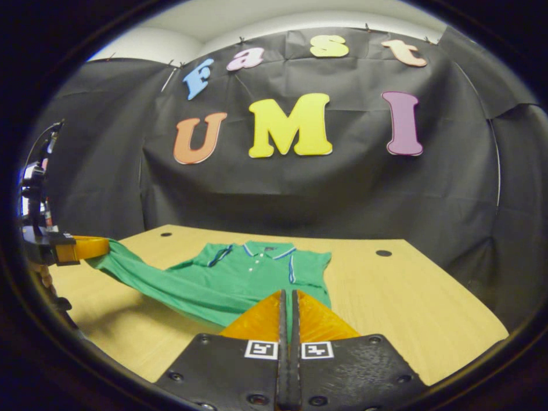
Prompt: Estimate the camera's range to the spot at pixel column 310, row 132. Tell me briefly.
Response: Its depth is about 65.8 cm.

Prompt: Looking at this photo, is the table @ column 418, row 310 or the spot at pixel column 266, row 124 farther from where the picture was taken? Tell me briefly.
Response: The more distant is the spot at pixel column 266, row 124.

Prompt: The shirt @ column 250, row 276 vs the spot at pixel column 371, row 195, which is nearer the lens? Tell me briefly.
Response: The shirt @ column 250, row 276 is closer to the camera.

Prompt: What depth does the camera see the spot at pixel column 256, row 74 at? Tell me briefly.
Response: Somewhere near 70.4 cm.

